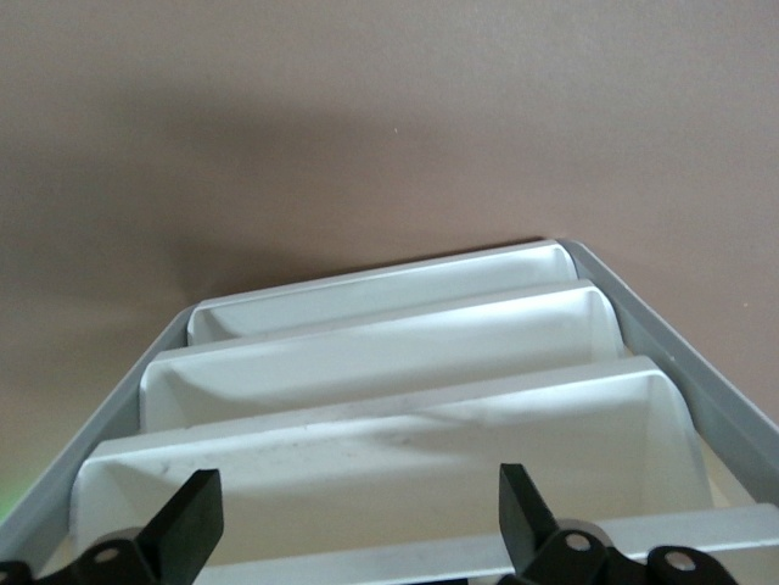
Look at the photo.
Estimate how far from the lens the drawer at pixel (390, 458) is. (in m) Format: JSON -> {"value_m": 0.201}
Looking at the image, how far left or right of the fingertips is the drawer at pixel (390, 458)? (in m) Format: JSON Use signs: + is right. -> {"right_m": 0.009}
